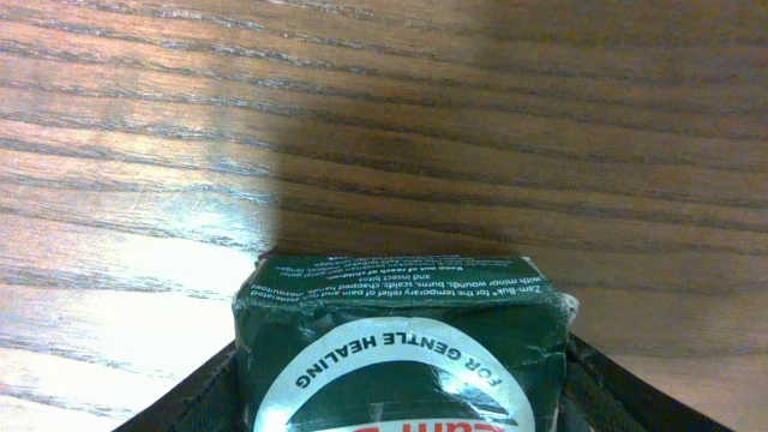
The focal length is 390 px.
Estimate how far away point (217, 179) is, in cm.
8.9
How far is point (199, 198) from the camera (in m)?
0.089
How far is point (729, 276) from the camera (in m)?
0.096
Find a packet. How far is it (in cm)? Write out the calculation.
Position in the image: (403, 343)
Edges: (235, 343), (565, 343)
Size in pixels = 565 - 235 = 330 px
Real size: about 6.1 cm
Depth = focal length * real size / size in pixels = 390 * 6.1 / 330 = 7.2 cm
